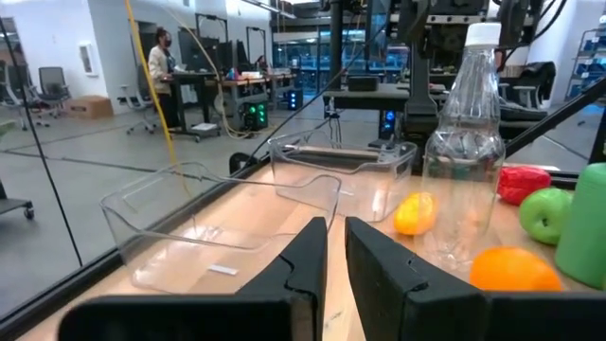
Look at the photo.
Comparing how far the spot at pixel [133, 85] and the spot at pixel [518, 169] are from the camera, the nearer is the spot at pixel [518, 169].
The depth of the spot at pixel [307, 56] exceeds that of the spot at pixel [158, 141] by 0.80 m.
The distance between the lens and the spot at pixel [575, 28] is 4.22 m.
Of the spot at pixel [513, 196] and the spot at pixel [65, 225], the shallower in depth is the spot at pixel [513, 196].
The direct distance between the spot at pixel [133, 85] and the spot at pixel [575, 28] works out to 6.82 m.
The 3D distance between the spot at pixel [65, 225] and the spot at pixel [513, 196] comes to 2.57 m.
